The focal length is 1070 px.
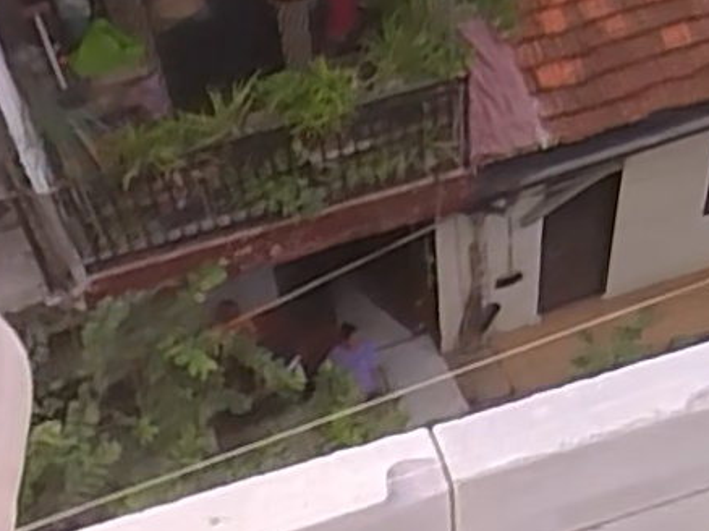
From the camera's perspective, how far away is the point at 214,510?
104.5 cm

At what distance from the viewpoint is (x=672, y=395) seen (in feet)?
3.540

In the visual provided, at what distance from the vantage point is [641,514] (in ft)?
3.987

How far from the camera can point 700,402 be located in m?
1.080

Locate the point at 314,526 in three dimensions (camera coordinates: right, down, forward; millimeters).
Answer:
(-38, 255, 1031)

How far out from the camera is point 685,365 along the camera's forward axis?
3.640 ft

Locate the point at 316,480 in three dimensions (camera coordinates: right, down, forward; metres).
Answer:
(-0.037, 0.214, 1.055)

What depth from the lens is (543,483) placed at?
1094 mm

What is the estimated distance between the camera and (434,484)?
1044 mm

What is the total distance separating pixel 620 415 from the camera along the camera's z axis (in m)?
1.068

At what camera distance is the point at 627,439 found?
107.0 centimetres

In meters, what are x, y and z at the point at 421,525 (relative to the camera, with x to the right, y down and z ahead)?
(0.069, 0.266, 1.074)
